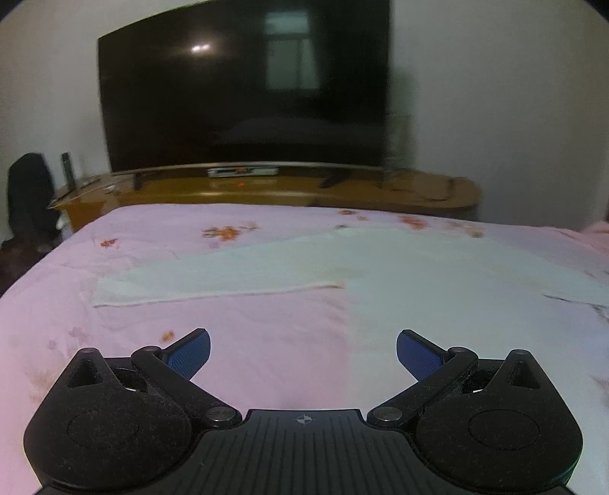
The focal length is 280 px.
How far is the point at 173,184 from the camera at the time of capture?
1.06 metres

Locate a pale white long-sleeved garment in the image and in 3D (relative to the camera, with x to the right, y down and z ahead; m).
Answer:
(438, 286), at (0.211, 0.038, 0.412)

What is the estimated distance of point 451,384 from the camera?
72mm

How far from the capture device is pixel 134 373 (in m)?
0.08

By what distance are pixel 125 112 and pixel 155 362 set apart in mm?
1263

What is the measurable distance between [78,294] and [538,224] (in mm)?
2046

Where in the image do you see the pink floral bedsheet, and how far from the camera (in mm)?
[228,335], 327 mm

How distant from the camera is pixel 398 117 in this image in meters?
1.03

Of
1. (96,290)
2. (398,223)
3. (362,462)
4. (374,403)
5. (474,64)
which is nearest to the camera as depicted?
(362,462)

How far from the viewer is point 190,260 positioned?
0.45 m

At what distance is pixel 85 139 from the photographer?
119.1 cm

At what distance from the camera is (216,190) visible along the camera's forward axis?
0.98m

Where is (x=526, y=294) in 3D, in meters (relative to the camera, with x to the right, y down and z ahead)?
(0.398, 0.058, 0.391)

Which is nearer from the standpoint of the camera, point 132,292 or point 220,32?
point 132,292

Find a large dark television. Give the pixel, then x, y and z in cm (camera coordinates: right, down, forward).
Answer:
(244, 91), at (-21.7, -61.7, 88.5)

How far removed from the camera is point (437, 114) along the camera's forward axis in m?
1.10

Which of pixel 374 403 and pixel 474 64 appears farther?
pixel 474 64

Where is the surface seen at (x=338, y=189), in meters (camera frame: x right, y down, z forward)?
(0.124, -0.256, 0.991)

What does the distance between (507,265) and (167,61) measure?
1255mm

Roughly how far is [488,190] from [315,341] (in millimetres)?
1420

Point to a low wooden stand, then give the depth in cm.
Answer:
(265, 189), 98.1 cm
